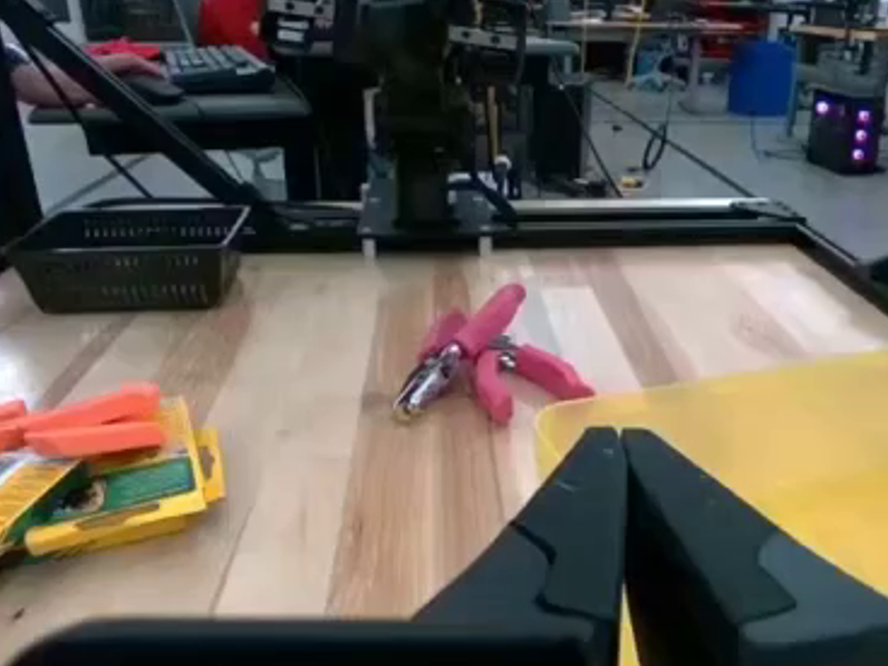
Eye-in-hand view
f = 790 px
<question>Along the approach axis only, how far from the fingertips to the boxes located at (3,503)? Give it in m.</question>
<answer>Roughly 0.189 m ahead of the tips.</answer>
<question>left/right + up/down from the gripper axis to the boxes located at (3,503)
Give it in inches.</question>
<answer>To center the boxes located at (3,503) on the tool axis, the gripper moves 9.6 in to the left and 5.2 in down.</answer>
